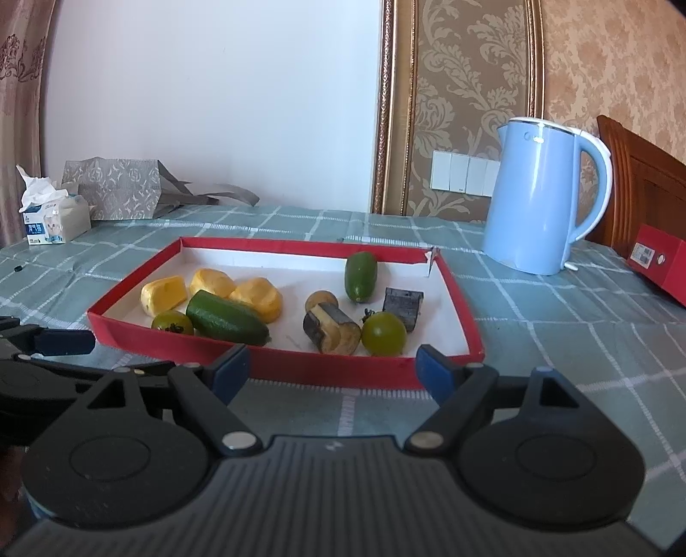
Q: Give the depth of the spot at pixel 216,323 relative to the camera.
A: Somewhere near 0.229 m.
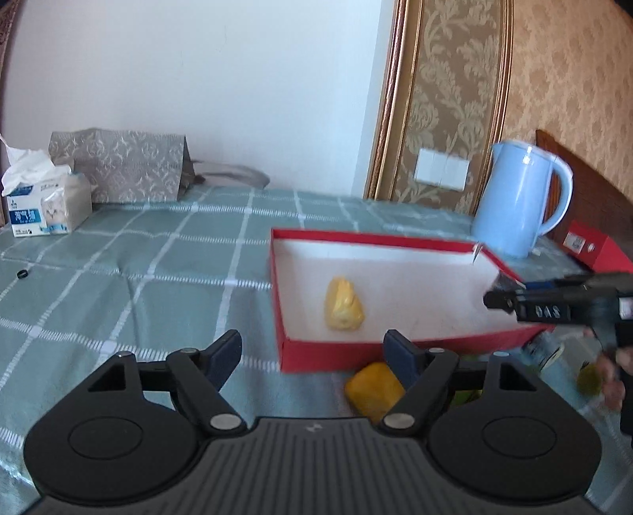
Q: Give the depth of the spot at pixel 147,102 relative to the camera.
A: Somewhere near 0.624 m.
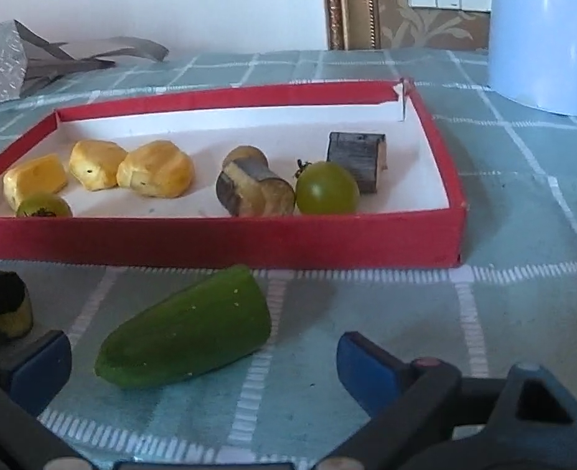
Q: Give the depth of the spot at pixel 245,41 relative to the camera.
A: Somewhere near 0.797 m.
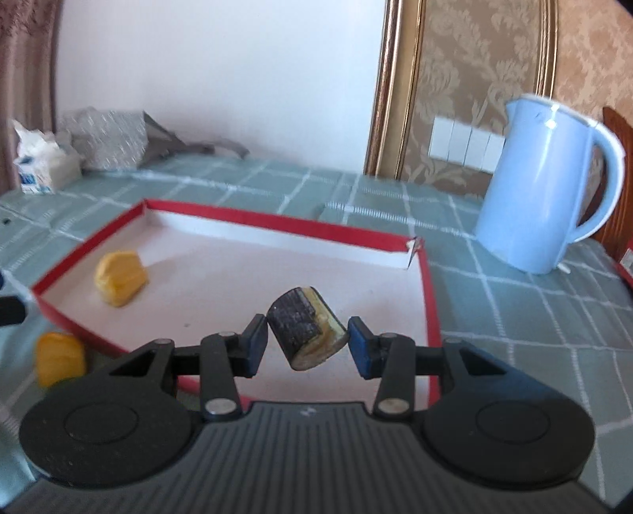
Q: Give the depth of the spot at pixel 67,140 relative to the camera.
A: Somewhere near 0.450 m.
